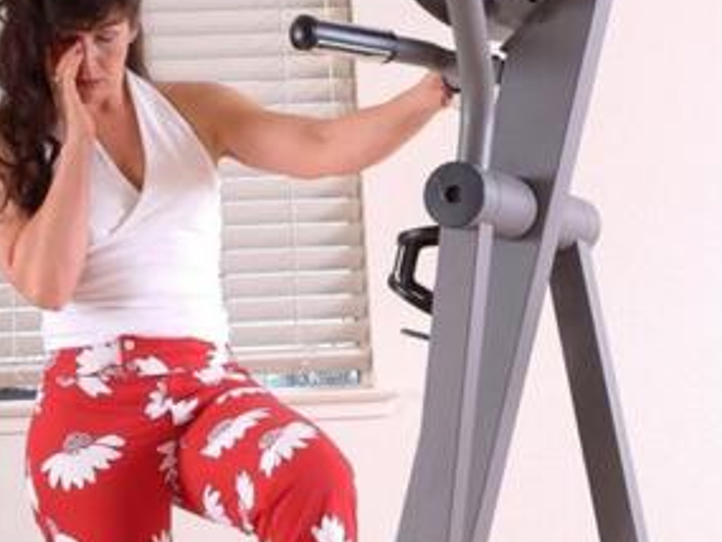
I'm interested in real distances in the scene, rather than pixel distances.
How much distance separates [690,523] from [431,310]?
5.27 feet

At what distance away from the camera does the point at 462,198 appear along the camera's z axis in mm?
1567

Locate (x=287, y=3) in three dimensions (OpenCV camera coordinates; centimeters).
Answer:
(-13, -49, 313)

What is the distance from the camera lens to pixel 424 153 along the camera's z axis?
3080mm

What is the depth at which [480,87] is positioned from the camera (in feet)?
5.29

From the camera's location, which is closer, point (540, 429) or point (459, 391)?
point (459, 391)

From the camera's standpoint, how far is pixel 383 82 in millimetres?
3075

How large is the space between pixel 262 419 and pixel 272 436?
0.05 m

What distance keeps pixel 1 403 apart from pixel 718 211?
134 cm

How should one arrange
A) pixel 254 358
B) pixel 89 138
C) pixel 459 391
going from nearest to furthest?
pixel 459 391, pixel 89 138, pixel 254 358

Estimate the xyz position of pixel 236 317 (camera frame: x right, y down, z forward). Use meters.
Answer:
(-0.22, 0.08, 3.06)

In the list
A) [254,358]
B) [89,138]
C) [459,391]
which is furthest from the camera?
[254,358]

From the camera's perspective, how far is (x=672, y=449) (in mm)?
3113

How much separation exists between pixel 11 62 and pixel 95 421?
491 millimetres

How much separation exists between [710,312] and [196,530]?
1.01m

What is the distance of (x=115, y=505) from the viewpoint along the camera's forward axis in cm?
207

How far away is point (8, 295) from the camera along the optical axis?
118 inches

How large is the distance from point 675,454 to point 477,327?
1623mm

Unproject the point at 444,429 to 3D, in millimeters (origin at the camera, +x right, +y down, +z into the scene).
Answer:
(76, 145, 1572)

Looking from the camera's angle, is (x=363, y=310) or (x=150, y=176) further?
(x=363, y=310)

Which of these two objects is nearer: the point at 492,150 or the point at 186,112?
the point at 492,150

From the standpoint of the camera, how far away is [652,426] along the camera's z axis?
311 cm

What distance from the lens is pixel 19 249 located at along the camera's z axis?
2.11 meters
